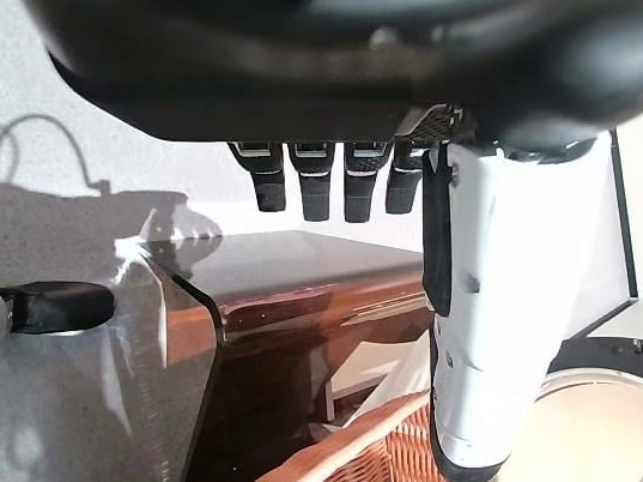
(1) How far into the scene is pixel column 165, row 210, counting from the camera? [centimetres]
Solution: 64.5 centimetres.
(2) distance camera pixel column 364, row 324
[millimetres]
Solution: 394 millimetres.
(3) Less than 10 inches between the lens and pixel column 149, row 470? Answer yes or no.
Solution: No.
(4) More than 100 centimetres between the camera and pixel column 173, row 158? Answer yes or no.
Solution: No.
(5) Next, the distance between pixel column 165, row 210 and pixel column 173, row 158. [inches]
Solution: 3.4 inches.
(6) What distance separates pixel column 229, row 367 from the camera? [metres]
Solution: 0.305 metres.
